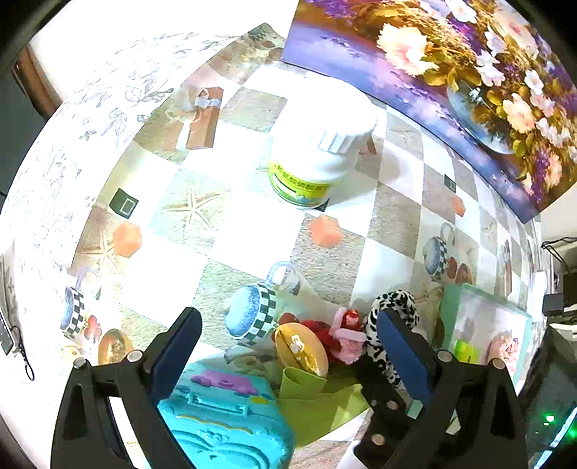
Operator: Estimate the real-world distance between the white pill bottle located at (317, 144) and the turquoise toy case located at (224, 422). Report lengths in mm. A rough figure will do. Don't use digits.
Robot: one hundred forty-three millimetres
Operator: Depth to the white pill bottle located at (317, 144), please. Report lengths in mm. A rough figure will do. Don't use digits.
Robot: one hundred five millimetres
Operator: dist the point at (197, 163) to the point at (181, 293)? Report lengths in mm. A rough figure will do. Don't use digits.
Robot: one hundred sixteen millimetres
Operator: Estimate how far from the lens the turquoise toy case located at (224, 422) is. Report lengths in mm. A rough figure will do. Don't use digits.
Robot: seventy-three millimetres
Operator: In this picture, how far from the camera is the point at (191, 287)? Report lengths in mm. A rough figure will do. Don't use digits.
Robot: one hundred sixty-two millimetres
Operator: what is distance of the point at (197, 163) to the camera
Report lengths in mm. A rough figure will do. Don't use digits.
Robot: one hundred eighty-two millimetres
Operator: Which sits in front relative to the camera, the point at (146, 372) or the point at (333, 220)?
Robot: the point at (146, 372)
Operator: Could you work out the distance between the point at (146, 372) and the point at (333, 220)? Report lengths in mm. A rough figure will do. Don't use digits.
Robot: one hundred seventy-eight millimetres
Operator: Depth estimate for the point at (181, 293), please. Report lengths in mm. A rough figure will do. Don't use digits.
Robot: one hundred fifty-nine millimetres
